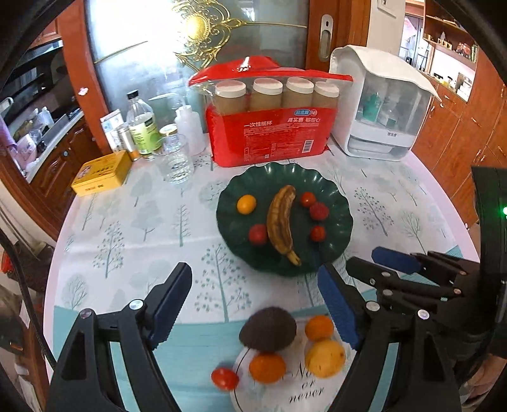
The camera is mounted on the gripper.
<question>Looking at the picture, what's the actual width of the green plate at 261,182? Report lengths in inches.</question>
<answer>Approximately 9.4 inches</answer>
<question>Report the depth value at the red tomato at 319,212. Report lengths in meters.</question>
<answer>Approximately 0.325 meters</answer>
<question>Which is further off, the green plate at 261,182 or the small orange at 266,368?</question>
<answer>The green plate</answer>
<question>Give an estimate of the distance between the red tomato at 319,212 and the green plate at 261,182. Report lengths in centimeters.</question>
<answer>Approximately 13.2 centimeters</answer>
